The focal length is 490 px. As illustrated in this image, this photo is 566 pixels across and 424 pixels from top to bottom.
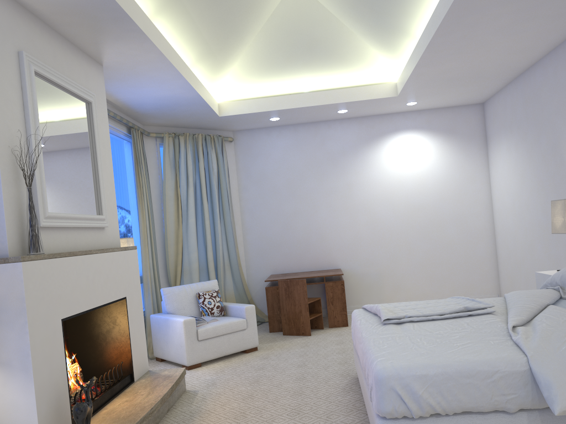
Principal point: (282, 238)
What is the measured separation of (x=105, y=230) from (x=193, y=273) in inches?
93.0

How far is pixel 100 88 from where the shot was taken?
11.8 feet

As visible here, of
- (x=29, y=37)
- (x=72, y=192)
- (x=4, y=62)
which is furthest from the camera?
(x=72, y=192)

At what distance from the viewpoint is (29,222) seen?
2.46 meters

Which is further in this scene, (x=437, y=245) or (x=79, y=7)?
(x=437, y=245)

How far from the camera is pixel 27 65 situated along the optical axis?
8.63ft

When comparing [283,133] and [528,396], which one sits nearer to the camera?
[528,396]

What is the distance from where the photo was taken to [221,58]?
4.86 metres

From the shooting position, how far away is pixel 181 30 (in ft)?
12.9

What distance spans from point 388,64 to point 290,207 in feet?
6.83

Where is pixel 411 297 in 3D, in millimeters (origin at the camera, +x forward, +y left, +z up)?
(6222, -1634, -758)

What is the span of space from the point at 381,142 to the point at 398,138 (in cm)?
22

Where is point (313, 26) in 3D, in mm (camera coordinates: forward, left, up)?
(4859, -305, 2107)

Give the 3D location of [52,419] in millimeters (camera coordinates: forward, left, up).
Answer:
(2430, 1143, -900)

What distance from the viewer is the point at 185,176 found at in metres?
5.80

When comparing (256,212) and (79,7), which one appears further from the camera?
(256,212)

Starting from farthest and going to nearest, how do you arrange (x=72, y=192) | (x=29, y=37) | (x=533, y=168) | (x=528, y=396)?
1. (x=533, y=168)
2. (x=72, y=192)
3. (x=29, y=37)
4. (x=528, y=396)

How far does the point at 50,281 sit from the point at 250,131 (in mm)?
4215

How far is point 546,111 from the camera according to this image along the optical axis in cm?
451

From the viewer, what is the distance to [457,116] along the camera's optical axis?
20.1 ft

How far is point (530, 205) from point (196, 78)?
11.7 ft

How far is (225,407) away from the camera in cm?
327

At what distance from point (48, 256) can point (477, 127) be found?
5322 millimetres
